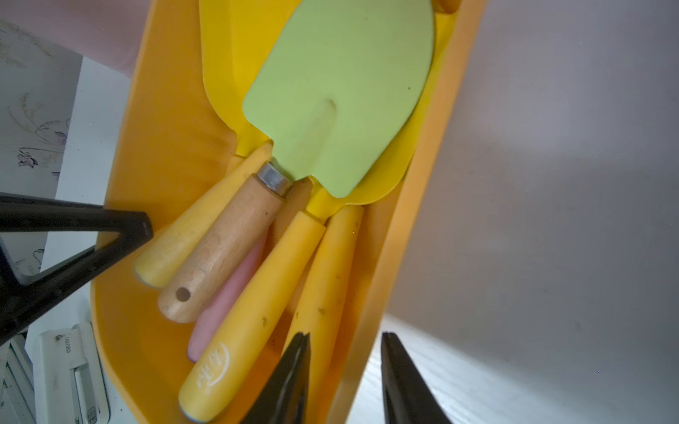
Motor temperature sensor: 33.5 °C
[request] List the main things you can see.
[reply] Orange bin, handled tools, black gripper parts
[request] I'm checking: the storage box near (164, 146) further than 0.3 m from the camera?
[reply] No.
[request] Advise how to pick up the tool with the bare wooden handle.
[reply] Grip it firmly by its handle.
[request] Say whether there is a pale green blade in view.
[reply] Yes, there is a pale green blade in view.
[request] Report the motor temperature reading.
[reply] The motor temperature is 33.5 °C.
